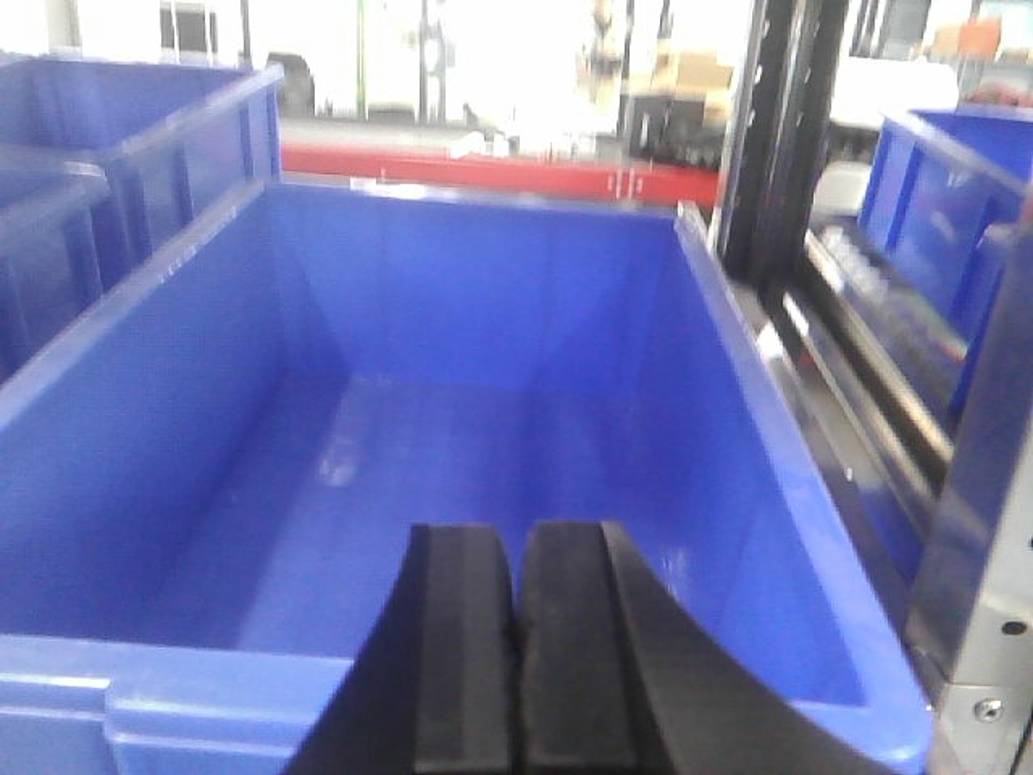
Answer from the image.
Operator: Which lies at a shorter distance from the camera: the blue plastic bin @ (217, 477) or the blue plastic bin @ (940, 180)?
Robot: The blue plastic bin @ (217, 477).
